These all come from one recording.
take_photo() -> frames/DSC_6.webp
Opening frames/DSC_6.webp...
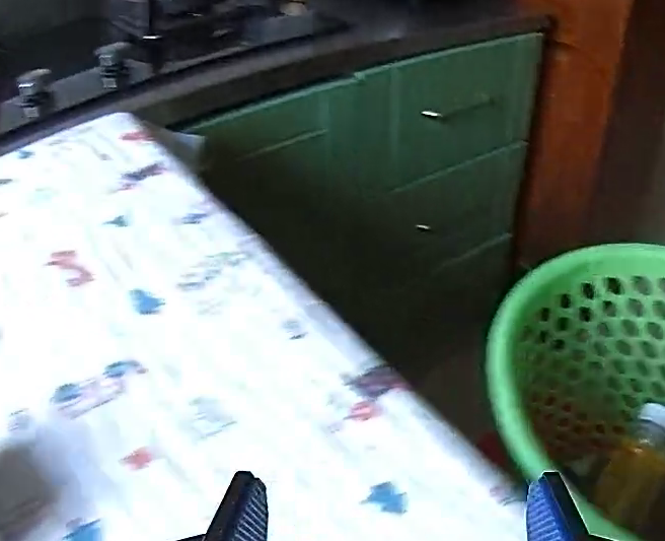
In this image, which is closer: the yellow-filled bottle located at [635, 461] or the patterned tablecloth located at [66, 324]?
The patterned tablecloth, by the look of it.
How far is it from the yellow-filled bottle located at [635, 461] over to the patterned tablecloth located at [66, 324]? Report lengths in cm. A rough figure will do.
They're about 41 centimeters apart.
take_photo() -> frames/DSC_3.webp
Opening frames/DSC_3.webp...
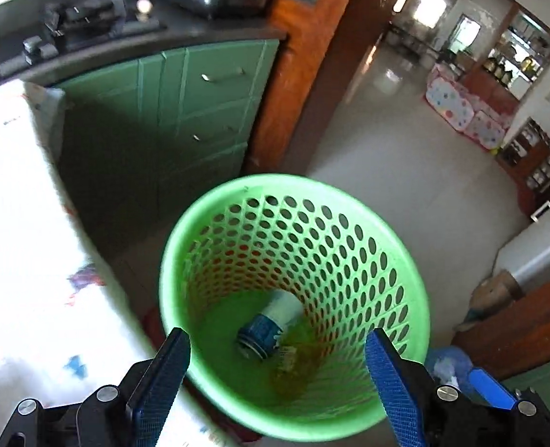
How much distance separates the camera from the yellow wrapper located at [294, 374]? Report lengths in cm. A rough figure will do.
39 centimeters, roughly.
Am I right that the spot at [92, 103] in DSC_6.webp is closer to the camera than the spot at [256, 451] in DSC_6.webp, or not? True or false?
False.
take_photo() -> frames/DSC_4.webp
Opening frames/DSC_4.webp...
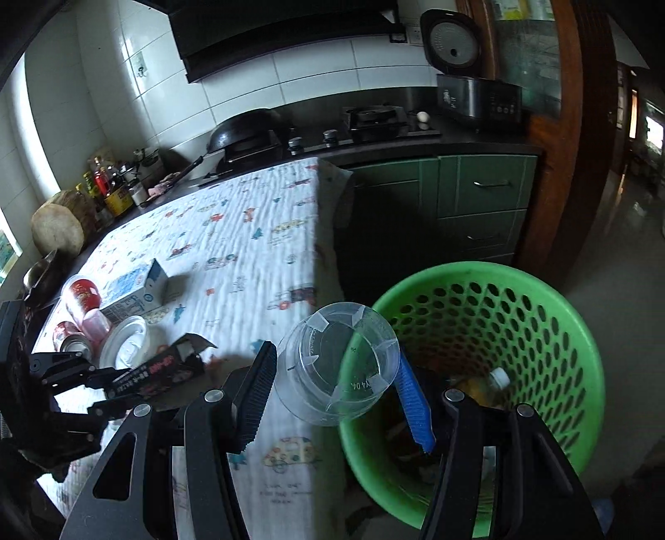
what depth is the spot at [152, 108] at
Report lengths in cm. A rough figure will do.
About 77 centimeters.
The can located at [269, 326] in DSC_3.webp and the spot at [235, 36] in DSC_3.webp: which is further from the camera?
I'd go with the spot at [235, 36] in DSC_3.webp.
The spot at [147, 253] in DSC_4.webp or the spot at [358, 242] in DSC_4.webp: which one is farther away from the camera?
the spot at [358, 242] in DSC_4.webp
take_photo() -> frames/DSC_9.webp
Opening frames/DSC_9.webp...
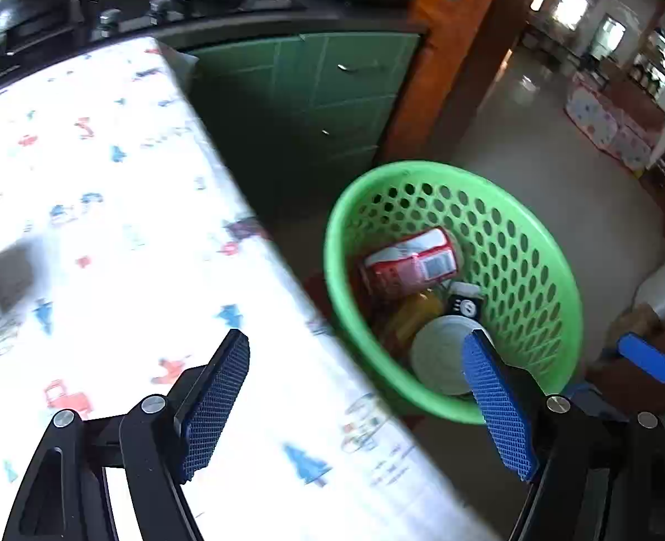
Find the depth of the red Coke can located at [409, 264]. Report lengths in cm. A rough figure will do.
I'd estimate 37 centimeters.
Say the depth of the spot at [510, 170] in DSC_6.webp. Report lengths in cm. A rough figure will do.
Looks like 112 centimeters.
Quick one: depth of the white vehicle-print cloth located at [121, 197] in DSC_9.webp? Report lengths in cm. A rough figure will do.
Its depth is about 23 centimeters.
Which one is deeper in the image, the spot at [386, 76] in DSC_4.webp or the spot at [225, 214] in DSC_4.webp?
The spot at [386, 76] in DSC_4.webp is farther.
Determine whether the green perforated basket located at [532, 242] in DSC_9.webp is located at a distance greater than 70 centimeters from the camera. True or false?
False.
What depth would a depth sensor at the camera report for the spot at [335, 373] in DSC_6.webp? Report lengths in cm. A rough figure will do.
32 centimeters, roughly.
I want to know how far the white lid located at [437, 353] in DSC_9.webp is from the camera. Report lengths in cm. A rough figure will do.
That's 38 centimeters.
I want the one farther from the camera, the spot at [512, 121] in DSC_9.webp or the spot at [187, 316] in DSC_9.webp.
That's the spot at [512, 121] in DSC_9.webp.
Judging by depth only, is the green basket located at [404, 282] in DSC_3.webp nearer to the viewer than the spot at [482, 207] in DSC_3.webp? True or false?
True.
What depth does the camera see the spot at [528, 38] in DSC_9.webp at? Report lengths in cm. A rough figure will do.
395 centimeters or so.
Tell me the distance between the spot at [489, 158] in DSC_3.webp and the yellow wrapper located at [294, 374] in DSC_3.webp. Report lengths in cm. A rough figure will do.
Just about 382 centimeters.
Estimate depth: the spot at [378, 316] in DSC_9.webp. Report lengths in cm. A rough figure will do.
About 41 centimeters.
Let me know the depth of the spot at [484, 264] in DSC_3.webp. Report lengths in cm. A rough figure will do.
It's roughly 164 centimeters from the lens.
